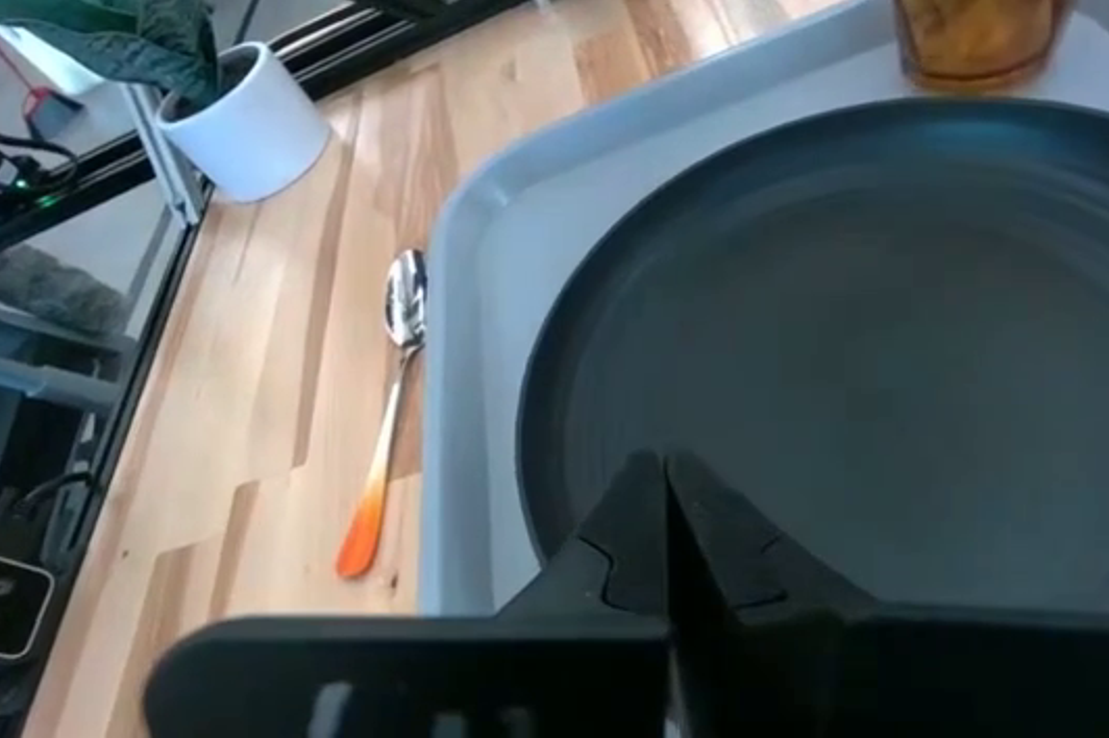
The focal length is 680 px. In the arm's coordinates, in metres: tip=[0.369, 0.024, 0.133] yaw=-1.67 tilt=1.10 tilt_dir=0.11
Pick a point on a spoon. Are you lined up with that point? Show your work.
Spoon: at (407, 282)
Going straight down, the gripper lands at: (784, 687)
Gap right in the image ≈ -0.158 m
Gap up in the image ≈ 0.215 m
Image right, in the arm's axes = (cos(yaw), sin(yaw)) = (cos(-1.67), sin(-1.67)) = (-0.099, -0.995)
Image up, in the arm's axes = (-sin(yaw), cos(yaw)) = (0.995, -0.099)
Move = gap right × image right + gap up × image up = -0.158 × (-0.099, -0.995) + 0.215 × (0.995, -0.099) = (0.230, 0.136) m
Goal = tip + move = (0.369, 0.024) + (0.230, 0.136) = (0.599, 0.160) m
Length of the move = √(0.230² + 0.136²) = 0.267 m
Lined up (within 0.02 m)? 0.267 ≥ 0.02, so no
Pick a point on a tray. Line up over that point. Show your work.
Tray: at (532, 209)
Going straight down, the gripper lands at: (784, 687)
Gap right in the image ≈ -0.091 m
Gap up in the image ≈ 0.260 m
Image right, in the arm's axes = (cos(yaw), sin(yaw)) = (cos(-1.67), sin(-1.67)) = (-0.099, -0.995)
Image up, in the arm's axes = (-sin(yaw), cos(yaw)) = (0.995, -0.099)
Move = gap right × image right + gap up × image up = -0.091 × (-0.099, -0.995) + 0.260 × (0.995, -0.099) = (0.268, 0.065) m
Goal = tip + move = (0.369, 0.024) + (0.268, 0.065) = (0.637, 0.089) m
Length of the move = √(0.268² + 0.065²) = 0.276 m
Lined up before the move (within 0.02 m)? 0.276 ≥ 0.02, so no
